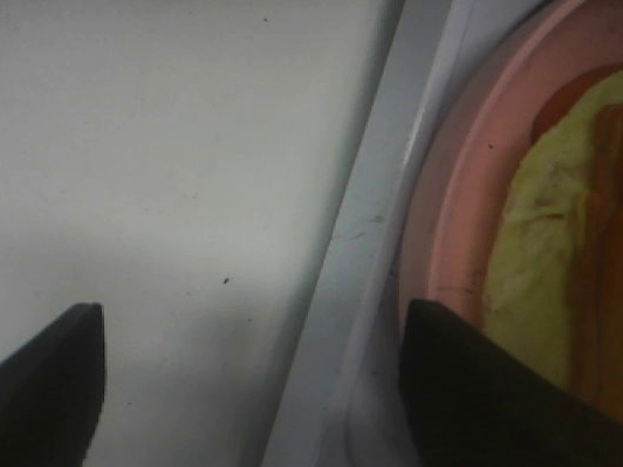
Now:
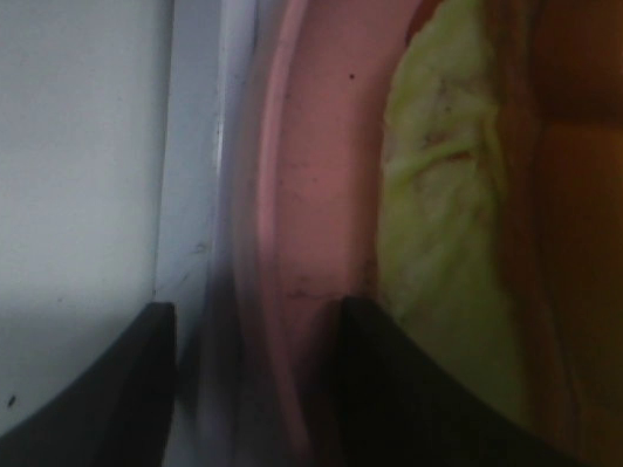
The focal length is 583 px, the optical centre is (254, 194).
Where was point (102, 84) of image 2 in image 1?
[320, 109]
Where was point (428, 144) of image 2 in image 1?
[536, 205]
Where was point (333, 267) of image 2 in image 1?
[452, 265]
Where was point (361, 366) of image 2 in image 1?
on the gripper
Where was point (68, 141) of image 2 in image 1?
[292, 141]
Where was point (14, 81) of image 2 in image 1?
[271, 98]
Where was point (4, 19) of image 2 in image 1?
[274, 58]
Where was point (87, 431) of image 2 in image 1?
on the gripper
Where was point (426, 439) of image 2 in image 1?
on the gripper
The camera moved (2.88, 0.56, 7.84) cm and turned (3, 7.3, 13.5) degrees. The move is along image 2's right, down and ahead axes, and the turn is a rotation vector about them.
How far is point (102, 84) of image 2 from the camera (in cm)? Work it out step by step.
In image 1: (320, 109)
Lens distortion: small
Corrected for the turn = (320, 109) rotated by (-3, -7.3, -13.5) degrees = (228, 136)
Disparity in x = 228 - 102 = 126 px
Pixels from centre = 228 - 254 = -26 px
Depth = (focal length * move right - pixels from centre * move ahead) / disparity = (583 * 2.88 - (-26) * 7.84) / 126 = (1679.04 - (-203.84)) / 126 = 1882.88 / 126 = 14.9 cm
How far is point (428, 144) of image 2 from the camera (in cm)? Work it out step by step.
In image 1: (536, 205)
Lens distortion: small
Corrected for the turn = (536, 205) rotated by (-3, -7.3, -13.5) degrees = (448, 180)
Disparity in y = 180 - 144 = 36 px
Pixels from centre = 180 - 194 = -14 px
Depth = (focal length * move down - pixels from centre * move ahead) / disparity = (583 * 0.56 - (-14) * 7.84) / 36 = (326.48 - (-109.76)) / 36 = 436.24 / 36 = 12.1 cm
